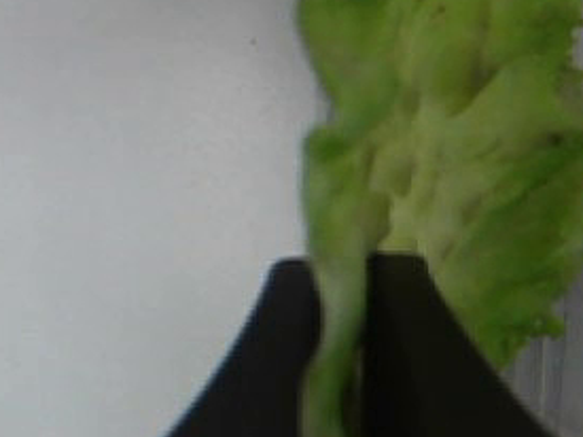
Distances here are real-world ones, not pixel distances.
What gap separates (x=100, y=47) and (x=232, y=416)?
9.6 centimetres

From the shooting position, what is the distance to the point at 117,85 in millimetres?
171

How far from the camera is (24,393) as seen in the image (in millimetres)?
198

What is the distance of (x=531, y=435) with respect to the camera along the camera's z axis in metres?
0.083

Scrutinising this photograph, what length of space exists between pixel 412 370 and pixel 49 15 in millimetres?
99

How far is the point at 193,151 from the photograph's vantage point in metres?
0.176

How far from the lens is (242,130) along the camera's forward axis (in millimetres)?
174

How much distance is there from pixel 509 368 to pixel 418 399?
0.107 metres

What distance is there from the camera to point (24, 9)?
16.6 cm

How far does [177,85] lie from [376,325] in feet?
0.261

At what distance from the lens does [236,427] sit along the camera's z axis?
0.282 ft

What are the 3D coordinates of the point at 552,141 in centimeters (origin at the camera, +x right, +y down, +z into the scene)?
(3.8, -1.1, 14.9)

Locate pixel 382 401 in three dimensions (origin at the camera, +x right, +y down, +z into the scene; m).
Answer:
(0.008, 0.016, 0.099)

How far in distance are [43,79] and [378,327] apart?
9.0 centimetres

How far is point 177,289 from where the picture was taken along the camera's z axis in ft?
0.616

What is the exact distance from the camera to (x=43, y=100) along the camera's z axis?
0.567 ft

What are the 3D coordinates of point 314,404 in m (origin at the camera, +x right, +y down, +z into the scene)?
(0.002, 0.016, 0.093)
